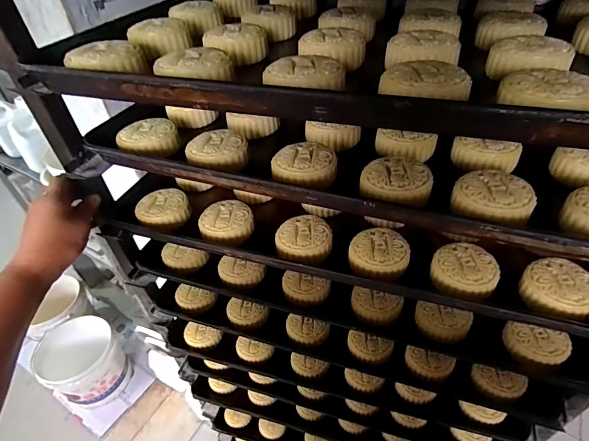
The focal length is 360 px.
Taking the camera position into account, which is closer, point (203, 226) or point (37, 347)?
point (203, 226)

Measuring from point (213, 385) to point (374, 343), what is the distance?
1.450ft

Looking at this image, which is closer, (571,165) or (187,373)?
(571,165)

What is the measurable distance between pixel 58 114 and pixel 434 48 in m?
0.387

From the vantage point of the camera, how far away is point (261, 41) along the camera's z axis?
1.249 ft

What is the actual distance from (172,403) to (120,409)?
0.203m

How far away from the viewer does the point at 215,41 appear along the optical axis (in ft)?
1.227

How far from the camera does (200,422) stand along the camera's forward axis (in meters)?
1.362

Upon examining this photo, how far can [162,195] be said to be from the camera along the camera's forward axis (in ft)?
1.627

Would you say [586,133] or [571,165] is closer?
[586,133]

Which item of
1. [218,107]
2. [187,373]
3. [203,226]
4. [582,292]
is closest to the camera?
[218,107]

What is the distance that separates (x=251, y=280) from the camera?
50.9 cm

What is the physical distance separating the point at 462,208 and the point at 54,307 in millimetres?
1621

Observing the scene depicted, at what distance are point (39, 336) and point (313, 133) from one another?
59.05 inches

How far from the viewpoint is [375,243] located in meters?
0.404

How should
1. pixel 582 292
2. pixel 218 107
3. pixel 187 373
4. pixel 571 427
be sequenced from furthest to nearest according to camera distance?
pixel 571 427, pixel 187 373, pixel 582 292, pixel 218 107

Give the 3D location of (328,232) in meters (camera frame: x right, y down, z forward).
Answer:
(0.040, 0.014, 0.427)

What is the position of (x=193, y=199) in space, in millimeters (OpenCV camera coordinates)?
(-149, -31, 548)

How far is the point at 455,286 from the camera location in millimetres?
363

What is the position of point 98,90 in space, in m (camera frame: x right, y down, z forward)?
(-0.159, -0.106, 0.305)

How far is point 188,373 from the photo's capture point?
0.748m

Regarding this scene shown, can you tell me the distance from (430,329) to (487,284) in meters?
0.105

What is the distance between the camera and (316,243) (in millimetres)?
412
